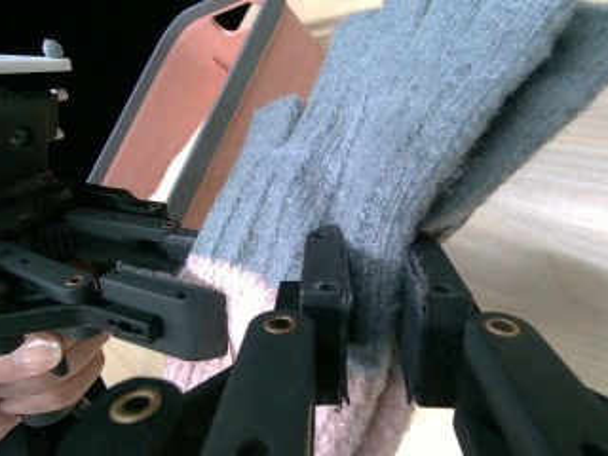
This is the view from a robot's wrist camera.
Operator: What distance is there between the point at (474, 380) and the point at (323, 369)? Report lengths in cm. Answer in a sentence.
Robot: Between the point at (474, 380) and the point at (323, 369), the distance is 2.5 cm.
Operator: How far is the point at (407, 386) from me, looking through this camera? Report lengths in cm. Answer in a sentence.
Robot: In camera coordinates, the point at (407, 386) has a depth of 8.0 cm.
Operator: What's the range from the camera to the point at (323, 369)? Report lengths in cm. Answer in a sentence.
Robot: From the lens, the point at (323, 369) is about 7.3 cm away.
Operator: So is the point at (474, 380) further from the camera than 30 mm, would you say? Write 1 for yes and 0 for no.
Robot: 1
